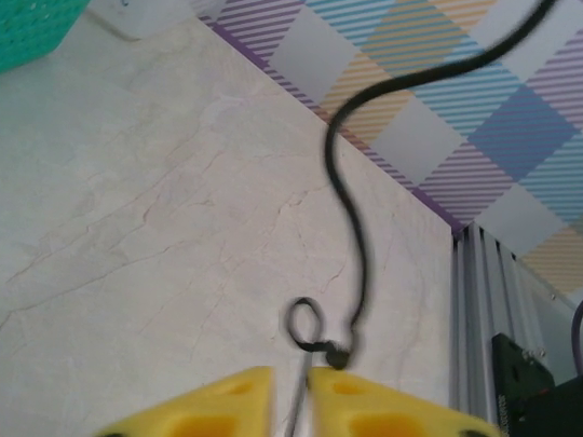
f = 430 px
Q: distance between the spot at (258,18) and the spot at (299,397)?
0.478 metres
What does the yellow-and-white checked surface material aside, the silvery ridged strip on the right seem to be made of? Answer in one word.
Metal
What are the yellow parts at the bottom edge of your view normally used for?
Gripping and holding objects
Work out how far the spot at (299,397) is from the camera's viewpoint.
0.232 metres
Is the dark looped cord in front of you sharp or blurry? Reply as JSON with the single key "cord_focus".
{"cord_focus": "blurry"}
